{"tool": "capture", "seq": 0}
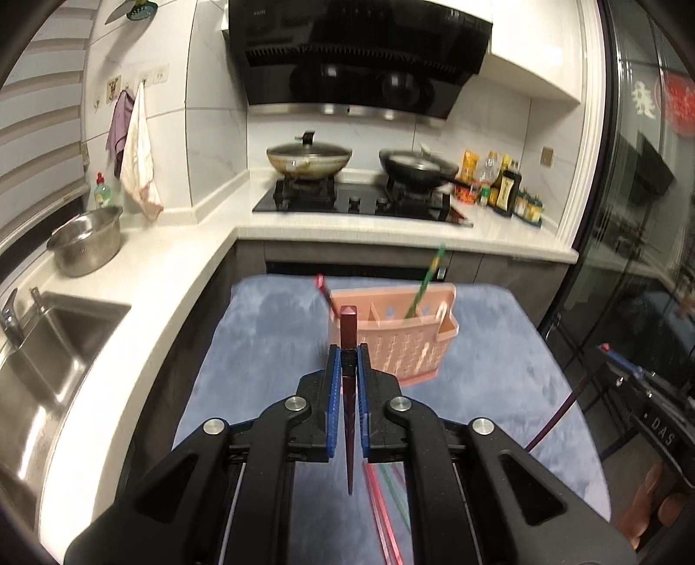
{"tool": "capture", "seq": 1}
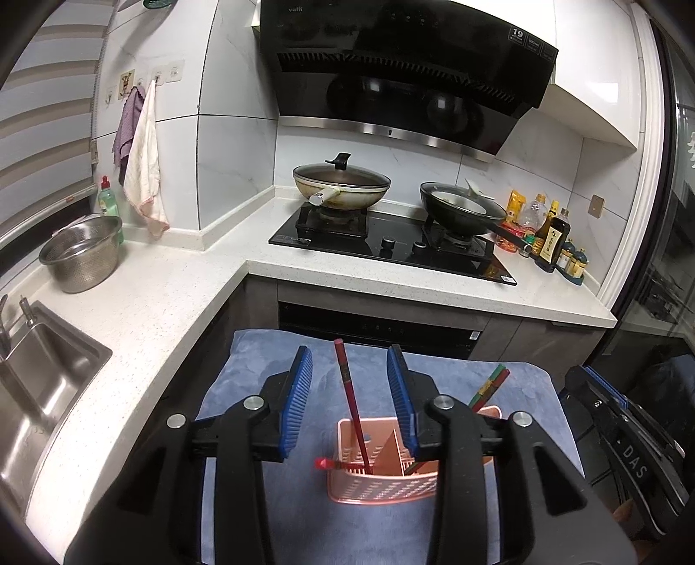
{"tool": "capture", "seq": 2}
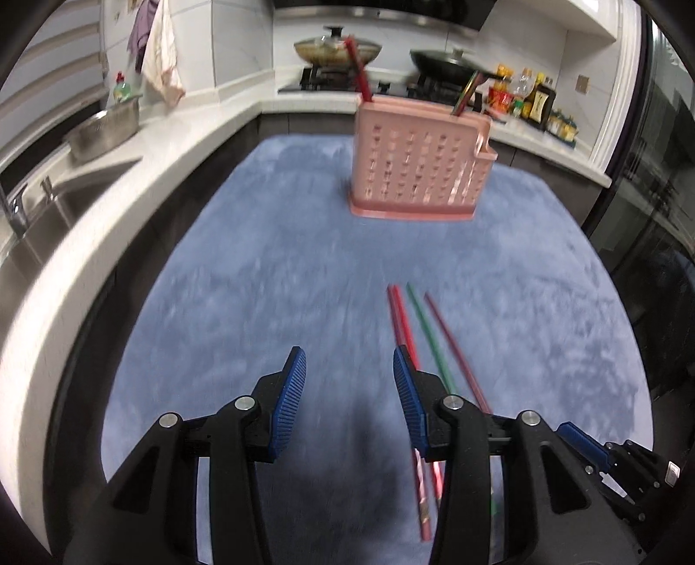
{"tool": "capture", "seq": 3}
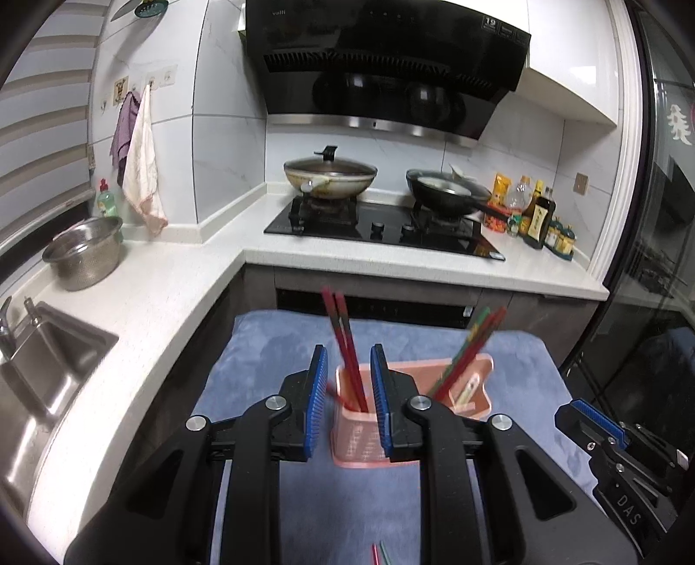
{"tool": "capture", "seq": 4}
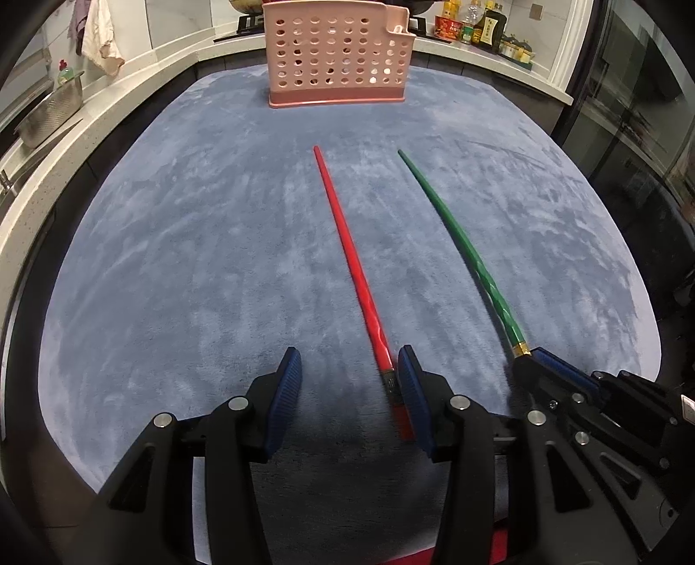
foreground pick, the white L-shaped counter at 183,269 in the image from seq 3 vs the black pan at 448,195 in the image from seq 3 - The white L-shaped counter
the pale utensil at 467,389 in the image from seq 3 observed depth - 30.4 centimeters
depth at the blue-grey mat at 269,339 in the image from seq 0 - 45.8 centimeters
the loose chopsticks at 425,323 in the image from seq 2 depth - 24.4 centimeters
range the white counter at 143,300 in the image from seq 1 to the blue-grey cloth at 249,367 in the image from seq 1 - 27.5 centimeters
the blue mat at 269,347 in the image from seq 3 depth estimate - 45.7 centimeters
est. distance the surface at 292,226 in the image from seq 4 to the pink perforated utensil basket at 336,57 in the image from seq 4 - 23.2 centimeters
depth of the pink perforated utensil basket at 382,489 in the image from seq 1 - 21.5 centimeters
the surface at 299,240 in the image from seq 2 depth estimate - 30.6 centimeters
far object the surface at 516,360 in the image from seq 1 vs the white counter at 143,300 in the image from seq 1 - The surface at 516,360 in the image from seq 1
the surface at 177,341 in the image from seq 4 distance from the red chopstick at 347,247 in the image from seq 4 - 12.4 centimeters
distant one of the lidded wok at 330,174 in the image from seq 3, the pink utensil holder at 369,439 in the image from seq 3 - The lidded wok
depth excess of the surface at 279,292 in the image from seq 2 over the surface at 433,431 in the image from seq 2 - 19.1 centimeters
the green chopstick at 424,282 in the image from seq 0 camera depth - 36.6 centimeters
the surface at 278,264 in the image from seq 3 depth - 67.5 centimeters
